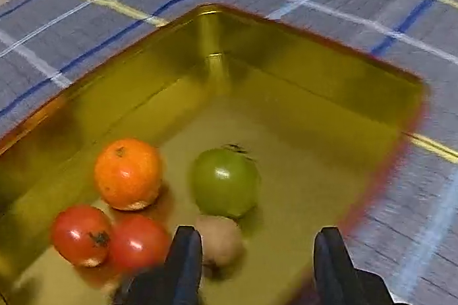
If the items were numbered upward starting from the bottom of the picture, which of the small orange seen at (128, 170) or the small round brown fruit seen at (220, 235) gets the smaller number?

the small round brown fruit

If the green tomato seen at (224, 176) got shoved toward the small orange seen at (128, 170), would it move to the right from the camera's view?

no

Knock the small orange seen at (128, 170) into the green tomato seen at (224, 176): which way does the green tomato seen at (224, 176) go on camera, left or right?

right

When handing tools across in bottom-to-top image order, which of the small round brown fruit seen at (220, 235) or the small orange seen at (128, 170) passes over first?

the small round brown fruit

